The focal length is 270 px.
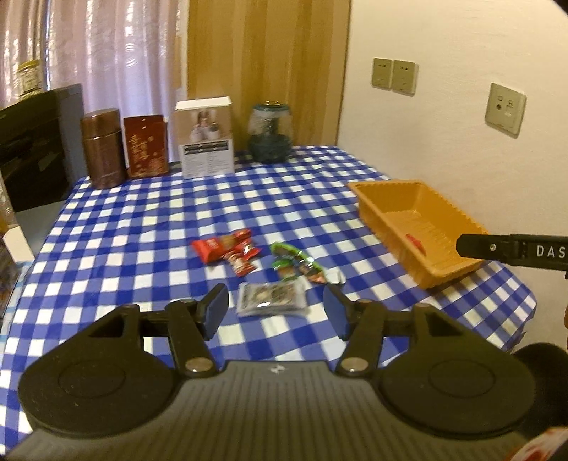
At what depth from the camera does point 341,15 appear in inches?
24.90

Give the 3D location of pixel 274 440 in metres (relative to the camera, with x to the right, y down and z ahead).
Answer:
(0.000, 0.041, 0.037)

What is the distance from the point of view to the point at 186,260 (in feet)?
1.275

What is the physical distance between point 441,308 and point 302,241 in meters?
0.249

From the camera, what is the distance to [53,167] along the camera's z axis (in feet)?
2.031

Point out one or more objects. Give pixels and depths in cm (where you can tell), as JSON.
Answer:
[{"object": "green wrappers", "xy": [298, 261], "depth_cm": 36.6}, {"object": "red wrappers", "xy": [227, 250], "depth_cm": 39.8}, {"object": "clear packet", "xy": [271, 300]}, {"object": "white box", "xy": [205, 136], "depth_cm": 58.6}]

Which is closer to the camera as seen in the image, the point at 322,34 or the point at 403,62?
the point at 403,62

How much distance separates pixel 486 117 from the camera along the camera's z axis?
370 mm

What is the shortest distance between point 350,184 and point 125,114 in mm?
1386

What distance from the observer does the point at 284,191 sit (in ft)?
1.940

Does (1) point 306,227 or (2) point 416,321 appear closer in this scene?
(2) point 416,321

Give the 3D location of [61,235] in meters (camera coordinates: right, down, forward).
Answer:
(-0.423, 0.022, 0.396)

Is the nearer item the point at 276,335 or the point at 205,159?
the point at 276,335

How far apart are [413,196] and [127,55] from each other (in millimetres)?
1509

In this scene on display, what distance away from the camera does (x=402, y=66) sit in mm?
534

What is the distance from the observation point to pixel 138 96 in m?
1.221

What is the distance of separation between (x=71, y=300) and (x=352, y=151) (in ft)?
2.772

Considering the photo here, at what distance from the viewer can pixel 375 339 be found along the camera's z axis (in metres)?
0.070
